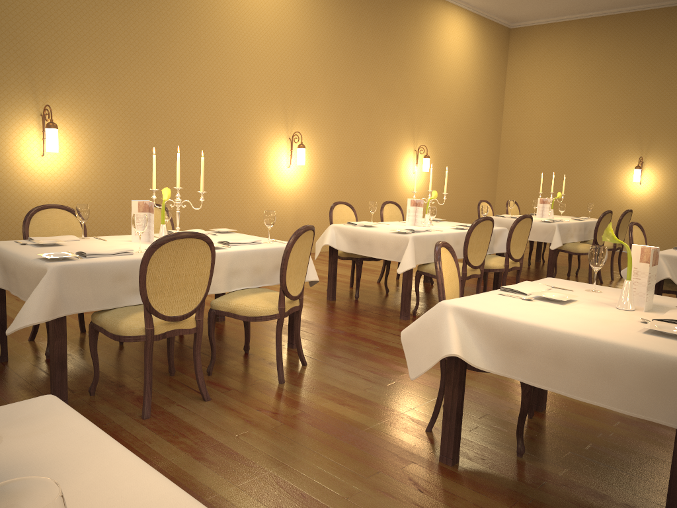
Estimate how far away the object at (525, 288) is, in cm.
288.6
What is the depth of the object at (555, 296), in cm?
268.2
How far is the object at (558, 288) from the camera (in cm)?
297.9
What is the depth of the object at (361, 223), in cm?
593.6
